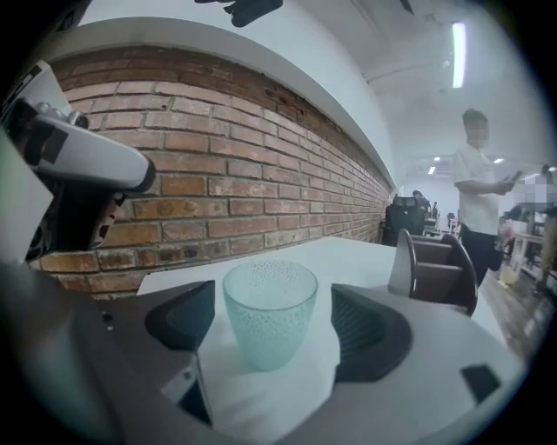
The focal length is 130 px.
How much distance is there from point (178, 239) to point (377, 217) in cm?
191.0

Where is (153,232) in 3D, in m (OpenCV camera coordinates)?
(-0.282, 0.023, 0.245)

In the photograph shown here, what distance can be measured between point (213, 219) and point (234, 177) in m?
0.13

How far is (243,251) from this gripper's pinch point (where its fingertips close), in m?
0.30

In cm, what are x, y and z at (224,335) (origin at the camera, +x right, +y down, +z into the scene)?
(-6.2, 14.2, 12.8)

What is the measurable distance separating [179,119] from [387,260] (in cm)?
70.6

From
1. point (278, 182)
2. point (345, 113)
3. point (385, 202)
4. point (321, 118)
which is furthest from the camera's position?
point (385, 202)

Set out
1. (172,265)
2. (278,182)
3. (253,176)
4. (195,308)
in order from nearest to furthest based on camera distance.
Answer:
(195,308)
(172,265)
(253,176)
(278,182)

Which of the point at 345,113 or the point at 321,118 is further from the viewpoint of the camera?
the point at 321,118

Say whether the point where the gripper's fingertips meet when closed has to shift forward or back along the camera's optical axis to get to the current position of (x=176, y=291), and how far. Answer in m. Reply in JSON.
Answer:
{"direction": "back", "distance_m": 0.050}

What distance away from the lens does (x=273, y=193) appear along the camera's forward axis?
0.44m

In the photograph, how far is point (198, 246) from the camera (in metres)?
0.31

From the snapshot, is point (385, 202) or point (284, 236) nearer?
point (284, 236)

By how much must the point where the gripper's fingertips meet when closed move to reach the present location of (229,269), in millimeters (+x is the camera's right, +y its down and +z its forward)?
(-104, 66, 203)

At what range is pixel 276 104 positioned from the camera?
412mm

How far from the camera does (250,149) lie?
1.232 ft

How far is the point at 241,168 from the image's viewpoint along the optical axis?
14.34 inches

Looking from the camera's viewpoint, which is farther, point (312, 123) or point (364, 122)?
point (364, 122)

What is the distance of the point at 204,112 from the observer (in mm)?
277

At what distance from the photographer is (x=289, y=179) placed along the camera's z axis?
478 millimetres

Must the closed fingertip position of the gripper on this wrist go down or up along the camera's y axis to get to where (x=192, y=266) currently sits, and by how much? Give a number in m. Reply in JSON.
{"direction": "down", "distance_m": 0.063}

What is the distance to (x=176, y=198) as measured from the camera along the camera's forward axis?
0.27m

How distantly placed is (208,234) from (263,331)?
0.30 m

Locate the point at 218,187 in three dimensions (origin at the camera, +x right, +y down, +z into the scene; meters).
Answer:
(-0.147, -0.095, 0.332)

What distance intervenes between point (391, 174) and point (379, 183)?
0.38 m

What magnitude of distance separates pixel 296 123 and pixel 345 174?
47.1 centimetres

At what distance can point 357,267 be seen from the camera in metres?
0.30
